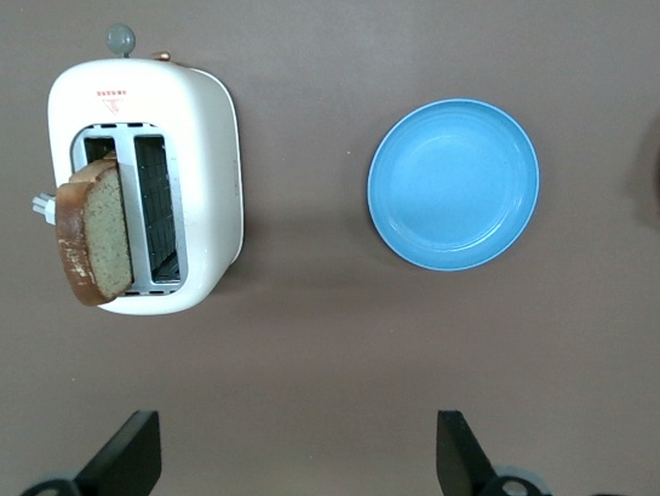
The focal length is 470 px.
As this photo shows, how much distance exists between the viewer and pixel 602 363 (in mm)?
627

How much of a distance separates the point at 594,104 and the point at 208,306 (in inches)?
20.56

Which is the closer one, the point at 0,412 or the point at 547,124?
the point at 547,124

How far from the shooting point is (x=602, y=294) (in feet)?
1.974

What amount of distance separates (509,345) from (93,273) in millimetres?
504

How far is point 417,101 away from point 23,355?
596 millimetres

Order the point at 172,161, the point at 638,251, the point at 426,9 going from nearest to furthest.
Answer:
the point at 172,161 → the point at 426,9 → the point at 638,251

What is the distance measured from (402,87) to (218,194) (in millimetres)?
248

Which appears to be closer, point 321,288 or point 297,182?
point 297,182

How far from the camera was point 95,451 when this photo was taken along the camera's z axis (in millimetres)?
655

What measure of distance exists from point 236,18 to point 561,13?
1.174ft

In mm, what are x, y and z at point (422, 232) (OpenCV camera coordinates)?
(111, -19, 569)

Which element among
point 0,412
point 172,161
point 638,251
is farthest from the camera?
point 0,412

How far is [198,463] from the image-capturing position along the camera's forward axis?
0.662 meters

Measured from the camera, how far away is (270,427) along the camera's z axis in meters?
0.647

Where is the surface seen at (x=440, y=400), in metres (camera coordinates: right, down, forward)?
(0.150, 0.207, 0.639)

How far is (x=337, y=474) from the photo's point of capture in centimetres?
66.9

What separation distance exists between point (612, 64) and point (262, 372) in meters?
0.564

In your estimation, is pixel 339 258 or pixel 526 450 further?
pixel 526 450

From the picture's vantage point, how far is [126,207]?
0.405 meters

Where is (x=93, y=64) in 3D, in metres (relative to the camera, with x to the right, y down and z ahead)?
(-0.190, -0.147, 0.372)

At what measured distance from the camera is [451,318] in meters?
0.607

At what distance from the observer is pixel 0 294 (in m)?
0.590
